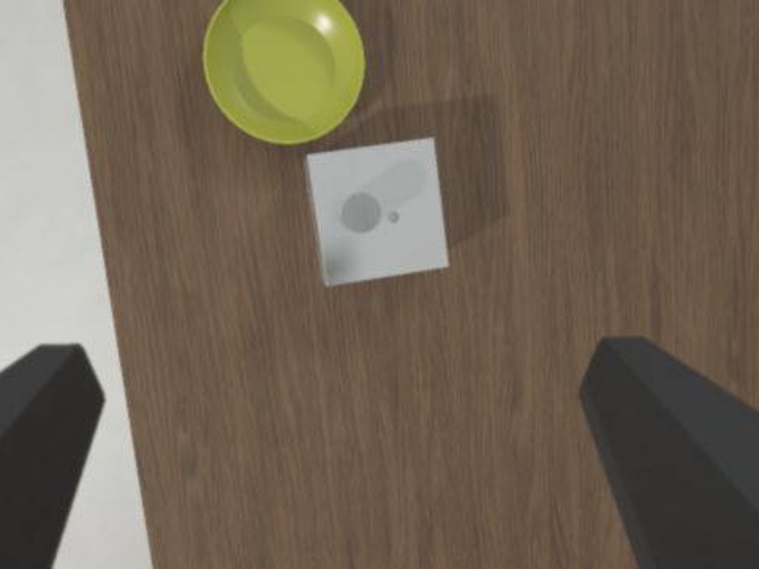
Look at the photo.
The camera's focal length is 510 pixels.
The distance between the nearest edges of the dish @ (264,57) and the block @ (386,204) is 0.010 m.
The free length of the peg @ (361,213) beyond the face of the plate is 0.023 m.
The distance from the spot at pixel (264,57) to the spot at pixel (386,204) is 0.117 m.
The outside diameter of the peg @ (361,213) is 0.021 m.
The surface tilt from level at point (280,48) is 0°.
